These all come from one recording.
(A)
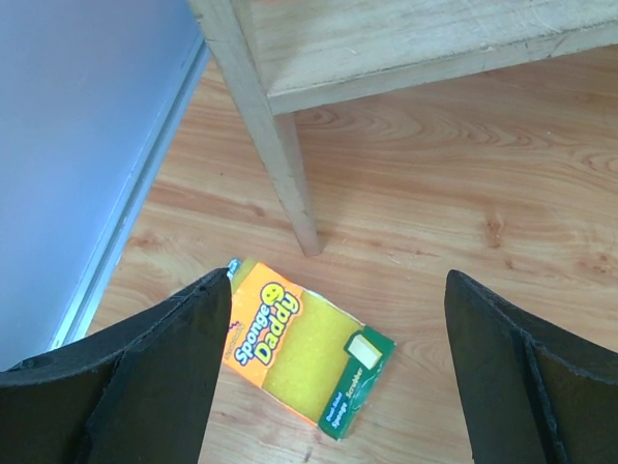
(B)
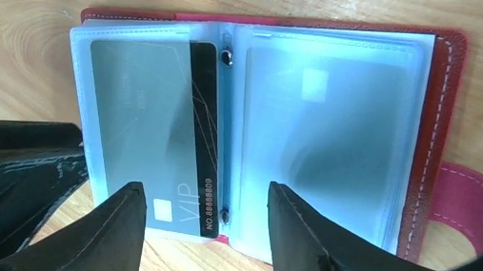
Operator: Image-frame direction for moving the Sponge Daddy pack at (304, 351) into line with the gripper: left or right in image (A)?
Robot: Right
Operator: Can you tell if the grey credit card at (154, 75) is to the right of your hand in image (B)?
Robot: No
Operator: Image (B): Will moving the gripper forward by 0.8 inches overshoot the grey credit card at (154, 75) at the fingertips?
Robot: No
